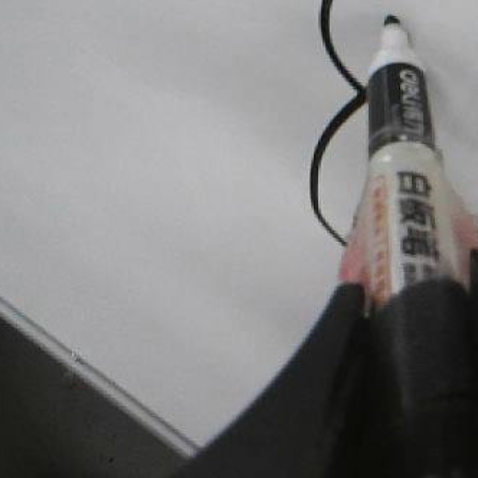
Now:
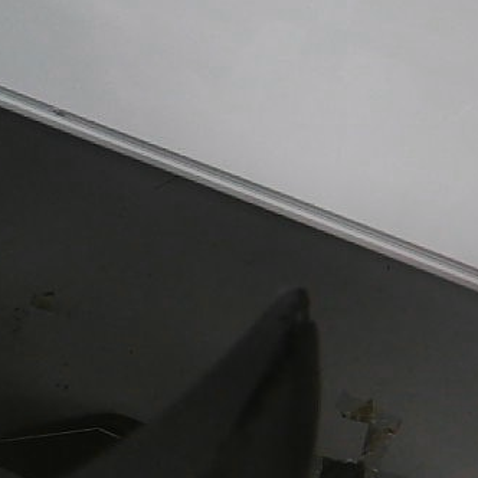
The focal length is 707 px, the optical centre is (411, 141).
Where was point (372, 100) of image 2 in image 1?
out of view
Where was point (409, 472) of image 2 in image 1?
out of view
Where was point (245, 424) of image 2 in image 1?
on the gripper
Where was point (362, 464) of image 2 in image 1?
out of view
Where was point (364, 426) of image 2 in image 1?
out of view
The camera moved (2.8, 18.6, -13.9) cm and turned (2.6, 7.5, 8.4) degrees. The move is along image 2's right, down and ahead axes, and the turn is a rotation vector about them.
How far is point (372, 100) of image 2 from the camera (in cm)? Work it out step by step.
Same point in image 1: out of view, so can't triangulate
Depth ≈ 42.5 cm
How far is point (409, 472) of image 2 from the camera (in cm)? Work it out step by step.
Same point in image 1: out of view, so can't triangulate
Depth ≈ 105.8 cm
